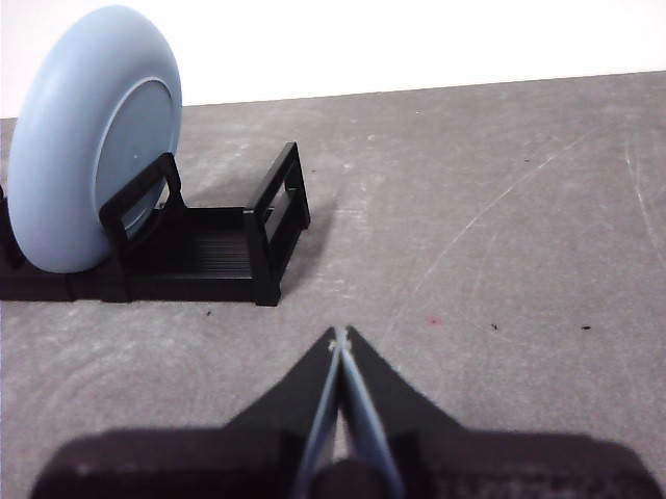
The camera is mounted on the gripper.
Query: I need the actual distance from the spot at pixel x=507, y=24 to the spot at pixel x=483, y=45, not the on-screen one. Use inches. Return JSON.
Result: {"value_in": 1.6}
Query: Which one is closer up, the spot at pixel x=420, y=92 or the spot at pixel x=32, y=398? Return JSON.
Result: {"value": "spot at pixel x=32, y=398"}
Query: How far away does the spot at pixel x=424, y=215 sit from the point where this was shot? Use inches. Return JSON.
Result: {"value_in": 16.2}
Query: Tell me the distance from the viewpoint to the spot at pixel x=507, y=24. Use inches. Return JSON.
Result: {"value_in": 26.7}
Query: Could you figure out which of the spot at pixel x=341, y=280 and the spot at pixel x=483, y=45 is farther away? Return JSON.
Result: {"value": "spot at pixel x=483, y=45"}
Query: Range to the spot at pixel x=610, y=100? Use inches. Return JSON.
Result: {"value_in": 23.3}
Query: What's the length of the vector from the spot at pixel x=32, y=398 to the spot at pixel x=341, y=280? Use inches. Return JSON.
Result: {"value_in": 8.2}
